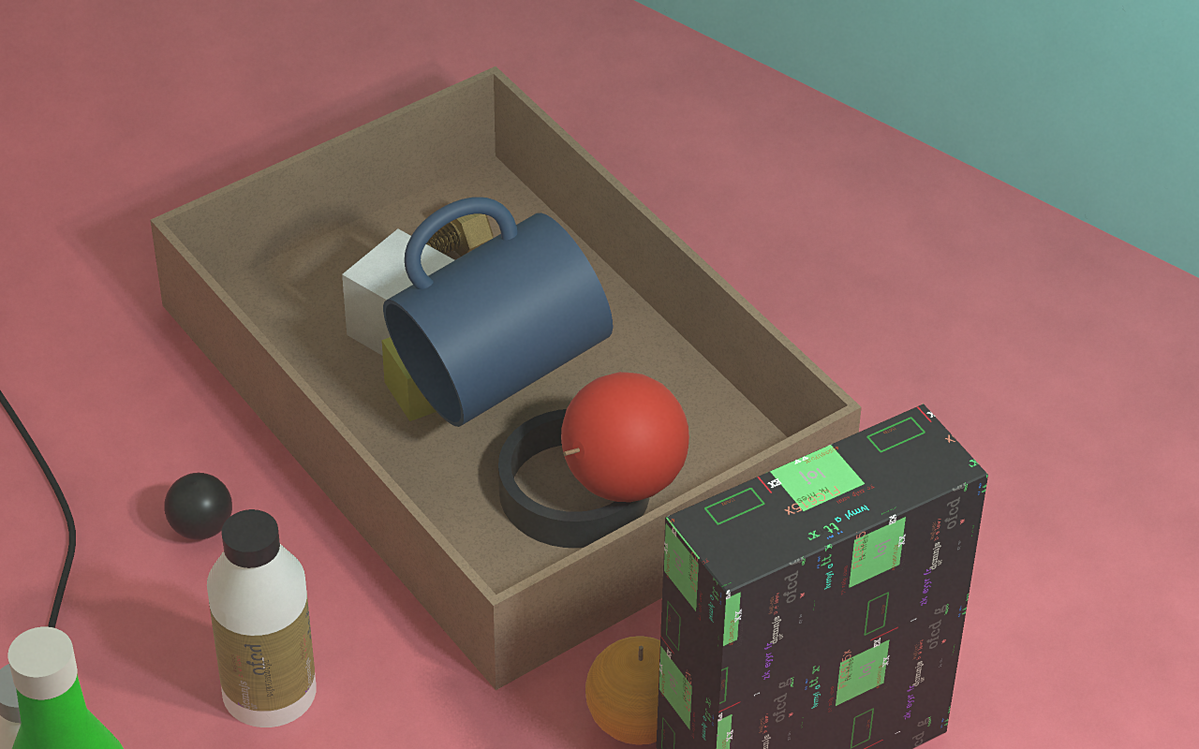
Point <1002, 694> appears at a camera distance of 1.59 m.
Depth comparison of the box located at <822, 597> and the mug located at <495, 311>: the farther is the mug.
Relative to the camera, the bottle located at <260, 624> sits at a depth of 1.50 m.
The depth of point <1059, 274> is 1.83 m.
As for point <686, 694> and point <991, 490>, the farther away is point <991, 490>.
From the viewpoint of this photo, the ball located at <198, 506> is 1.64 m away.
